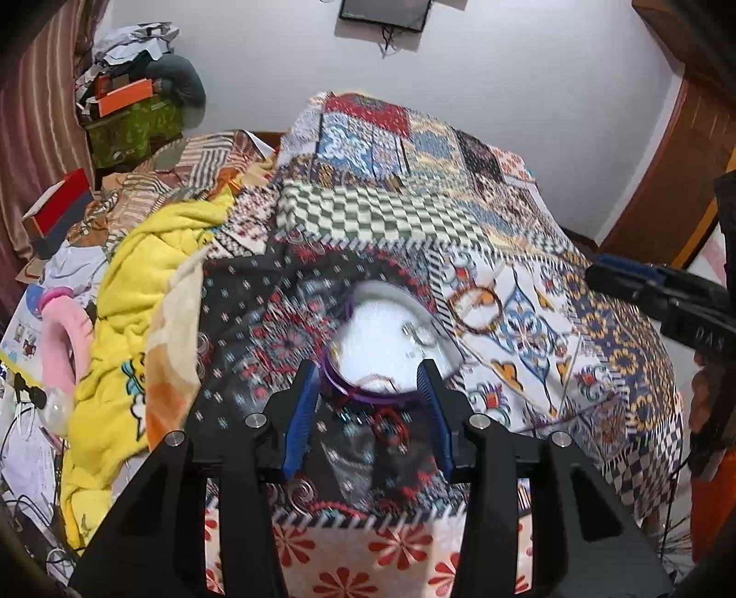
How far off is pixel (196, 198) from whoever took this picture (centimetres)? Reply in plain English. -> From where the picture was taken, pixel (196, 198) is about 62.6 centimetres away.
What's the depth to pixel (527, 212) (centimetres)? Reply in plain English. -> Relative to the camera, pixel (527, 212) sits at a depth of 64.7 centimetres.
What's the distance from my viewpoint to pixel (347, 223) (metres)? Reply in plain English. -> Looking through the camera, pixel (347, 223) is about 0.314 metres away.
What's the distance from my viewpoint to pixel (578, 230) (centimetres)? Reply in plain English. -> The depth of pixel (578, 230) is 182.5 centimetres.
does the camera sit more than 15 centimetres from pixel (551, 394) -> yes
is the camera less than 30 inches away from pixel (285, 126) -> no
